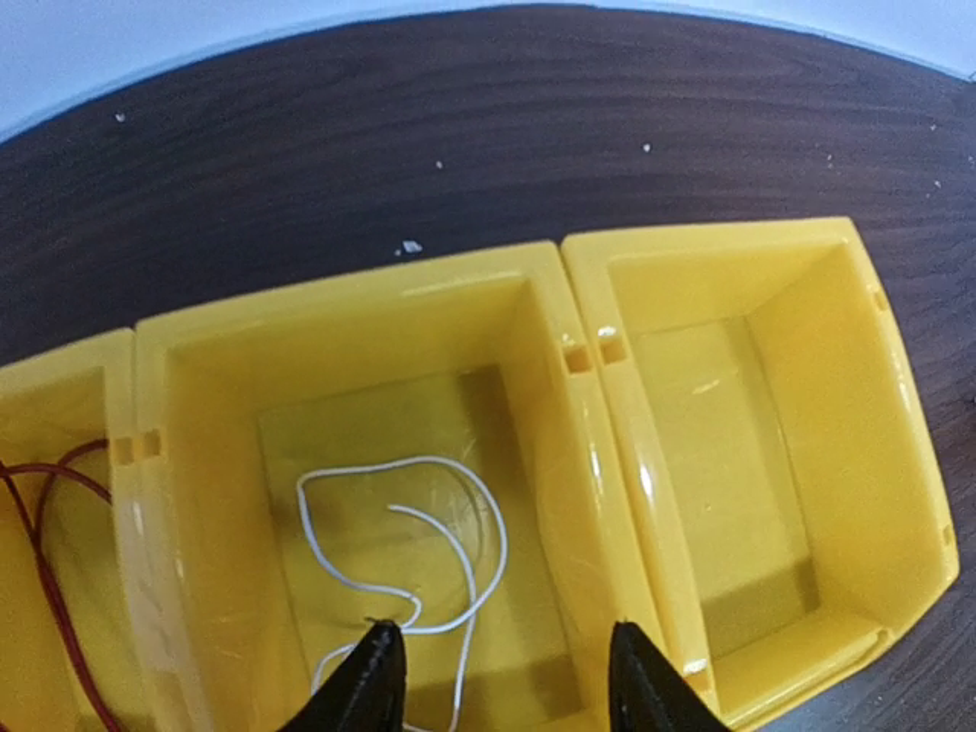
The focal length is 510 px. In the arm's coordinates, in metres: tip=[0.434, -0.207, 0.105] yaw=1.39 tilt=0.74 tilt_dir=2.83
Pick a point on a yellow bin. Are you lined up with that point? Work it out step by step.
Yellow bin: pixel (790, 511)
Where the gripper would land if it went straight down: (478, 598)
Error right in the image ≈ 0.140 m
Error up in the image ≈ 0.028 m
Image right, in the arm's axes = (cos(yaw), sin(yaw)) = (cos(1.39), sin(1.39)) = (0.180, 0.984)
Image up, in the arm's axes = (-sin(yaw), cos(yaw)) = (-0.984, 0.180)
Move = error right × image right + error up × image up = 0.140 × (0.180, 0.984) + 0.028 × (-0.984, 0.180) = (-0.002, 0.143) m
Target = tip + move = (0.434, -0.207) + (-0.002, 0.143) = (0.432, -0.064) m
Length of the move = √((-0.002)² + 0.143²) = 0.143 m
Lined up (within 0.02 m)? 0.143 ≥ 0.02, so no
